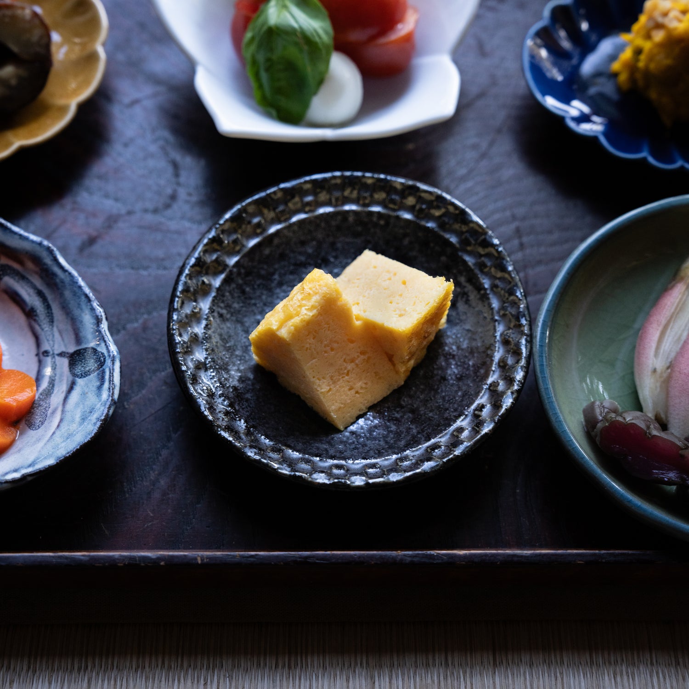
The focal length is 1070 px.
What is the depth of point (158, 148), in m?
0.361
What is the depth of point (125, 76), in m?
0.375
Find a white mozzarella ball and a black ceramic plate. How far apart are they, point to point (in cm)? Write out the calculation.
White mozzarella ball: pixel (337, 94), depth ≈ 34.8 cm
Black ceramic plate: pixel (330, 245), depth ≈ 33.6 cm
Gap across the image ≈ 5.0 cm
Depth gap = 34.8 - 33.6 = 1.2 cm
Distance = √(gap across the image² + depth gap²) = √(5.0² + 1.2²) = 5.1 cm
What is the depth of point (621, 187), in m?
0.359
